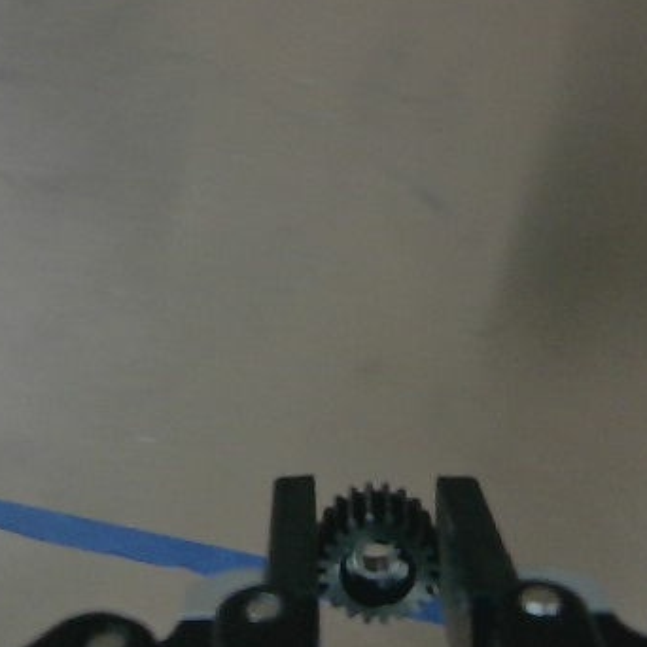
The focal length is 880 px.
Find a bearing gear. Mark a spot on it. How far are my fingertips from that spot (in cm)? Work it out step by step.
Where the fingertips would meet: at (375, 532), depth ~ 16.0 cm
Bearing gear: at (379, 574), depth ~ 14.5 cm
Ahead = object depth - fingertip depth = 14.5 - 16.0 = -1.5 cm
Right of the fingertips ~ 0.0 cm
Down from the fingertips ~ 0.2 cm
Distance = sqrt(ahead**2 + right**2 + down**2) = sqrt((-1.5)**2 + 0.0**2 + 0.2**2) = 1.5 cm
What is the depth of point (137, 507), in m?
0.243
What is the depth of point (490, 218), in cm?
22.0
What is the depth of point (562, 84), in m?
0.211
